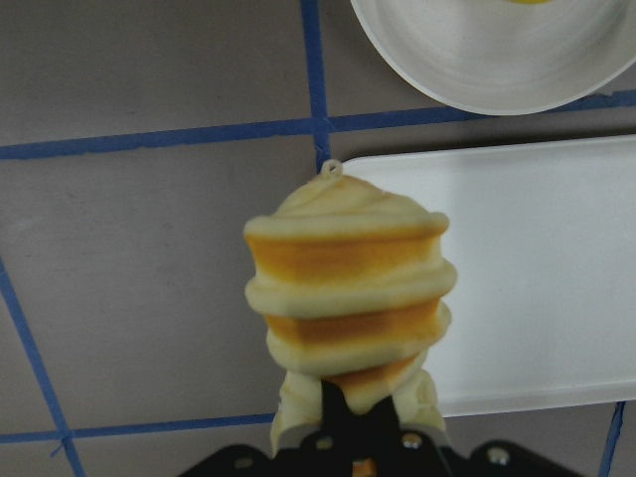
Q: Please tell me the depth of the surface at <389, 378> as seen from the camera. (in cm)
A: Roughly 12.6 cm.
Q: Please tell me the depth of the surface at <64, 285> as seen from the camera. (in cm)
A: I'd estimate 33.5 cm.
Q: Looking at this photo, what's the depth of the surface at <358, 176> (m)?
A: 0.303 m or so.
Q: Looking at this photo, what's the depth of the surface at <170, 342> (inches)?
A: Around 14.0 in.
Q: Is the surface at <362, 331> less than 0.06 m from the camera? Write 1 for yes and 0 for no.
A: 0
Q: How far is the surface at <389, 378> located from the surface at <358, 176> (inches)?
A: 7.6 in or so.
